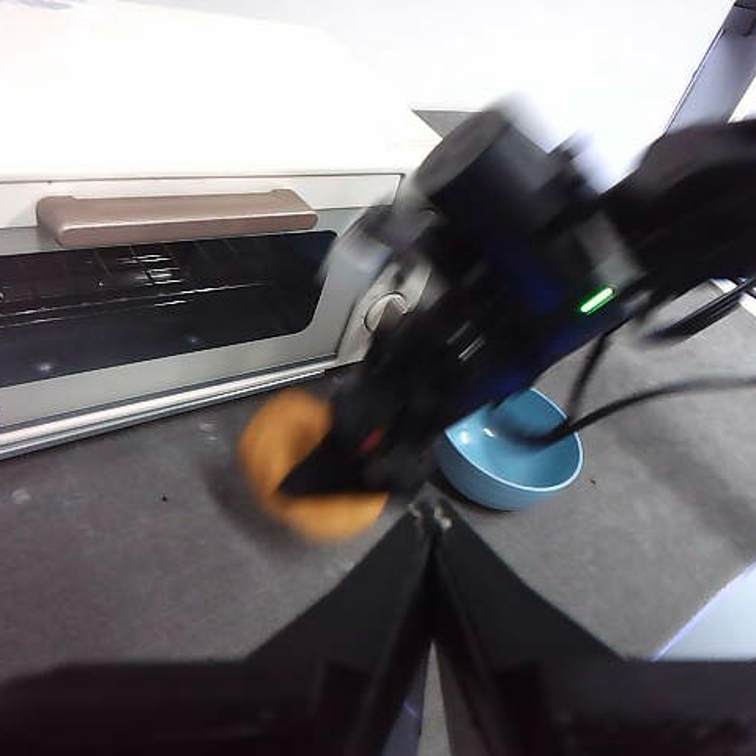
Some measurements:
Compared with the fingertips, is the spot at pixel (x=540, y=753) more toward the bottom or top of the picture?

Bottom

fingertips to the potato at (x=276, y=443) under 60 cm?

Yes

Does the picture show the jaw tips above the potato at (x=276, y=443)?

No

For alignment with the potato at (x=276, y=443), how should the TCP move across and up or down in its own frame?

Left 9.3 cm, then down 11.5 cm

